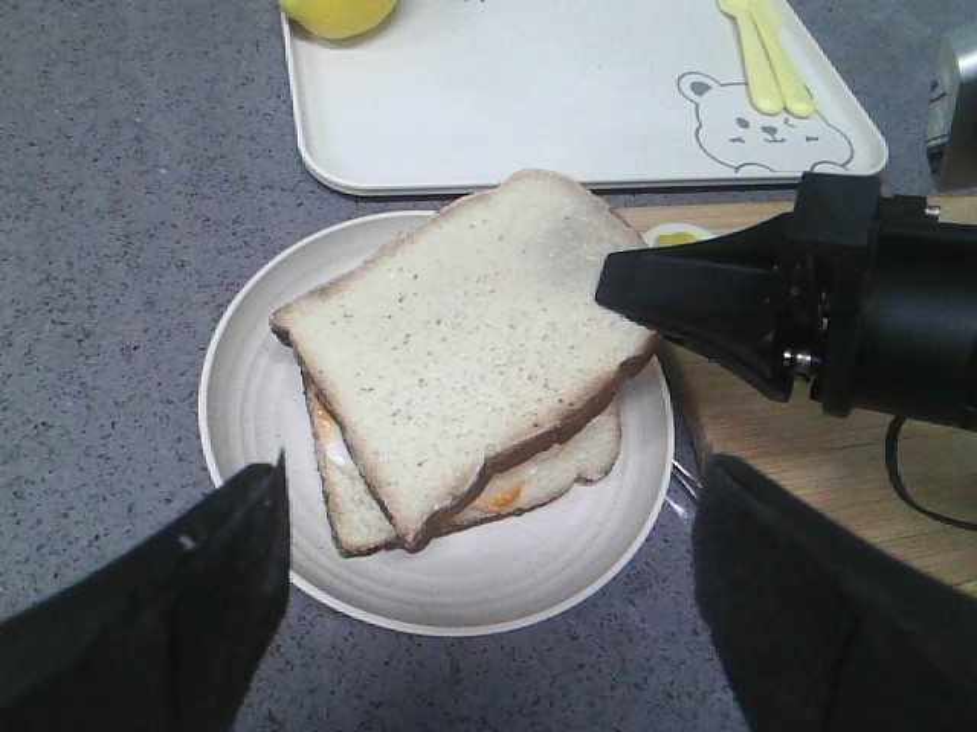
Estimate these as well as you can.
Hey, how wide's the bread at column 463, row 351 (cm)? 11.7 centimeters
